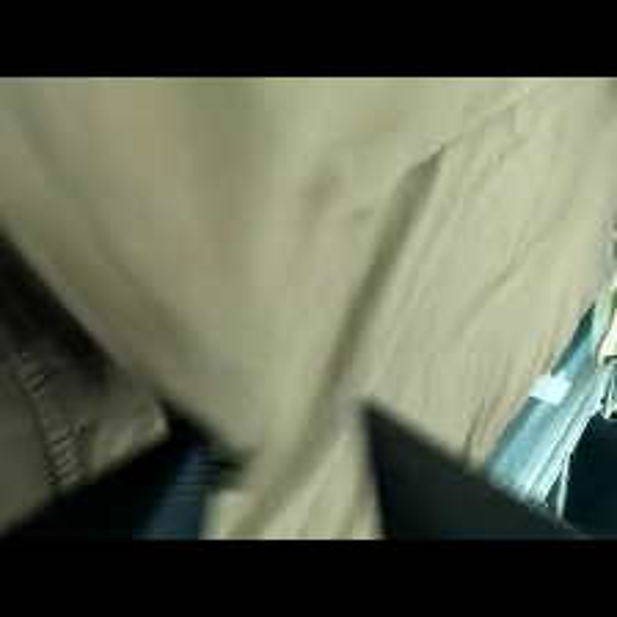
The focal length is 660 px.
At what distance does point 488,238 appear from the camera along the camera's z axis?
384mm

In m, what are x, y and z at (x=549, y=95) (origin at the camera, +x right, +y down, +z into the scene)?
(0.158, -0.136, 0.401)

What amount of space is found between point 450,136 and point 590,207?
26.9 centimetres

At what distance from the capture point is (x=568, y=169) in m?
0.463

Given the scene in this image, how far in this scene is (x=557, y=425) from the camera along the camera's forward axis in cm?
67.4

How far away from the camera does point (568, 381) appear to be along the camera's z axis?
2.227 ft

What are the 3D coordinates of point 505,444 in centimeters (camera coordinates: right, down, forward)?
(18.5, 10.8, 56.4)

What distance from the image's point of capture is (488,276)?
1.312 feet

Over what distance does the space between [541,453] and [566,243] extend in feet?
0.798

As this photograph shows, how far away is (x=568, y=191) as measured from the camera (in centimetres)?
47.5

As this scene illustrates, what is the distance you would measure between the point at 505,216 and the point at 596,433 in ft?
1.475

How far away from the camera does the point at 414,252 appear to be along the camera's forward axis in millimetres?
319

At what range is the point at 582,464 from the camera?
0.738 metres

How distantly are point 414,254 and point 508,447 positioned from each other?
1.035ft

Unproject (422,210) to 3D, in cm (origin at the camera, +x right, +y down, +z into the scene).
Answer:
(6.4, -5.2, 31.5)

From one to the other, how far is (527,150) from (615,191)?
0.728 feet

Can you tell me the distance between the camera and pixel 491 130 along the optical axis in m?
0.349

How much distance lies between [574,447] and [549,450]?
8.1 centimetres
